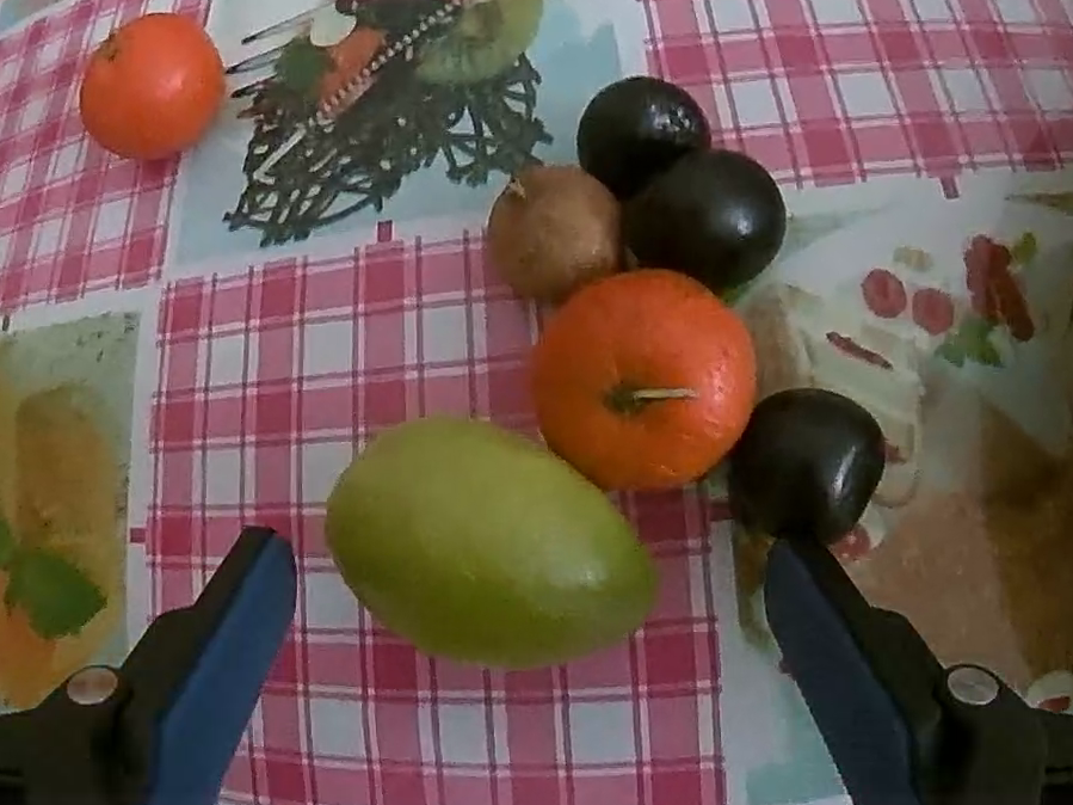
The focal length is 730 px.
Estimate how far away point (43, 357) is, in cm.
16.7
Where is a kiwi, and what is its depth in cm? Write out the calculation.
Location: (553, 229)
Opposite edges: (491, 263), (613, 196)
Span in pixels = sqrt((613 - 491)^2 + (263 - 196)^2) = 139 px
Physical span ≈ 2.5 cm
Depth = focal length * physical span / span in pixels = 730 * 2.5 / 139 = 13.1 cm
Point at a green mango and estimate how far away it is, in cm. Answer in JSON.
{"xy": [485, 557], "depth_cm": 10.0}
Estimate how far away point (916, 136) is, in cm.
13.7
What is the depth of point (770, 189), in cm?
11.9
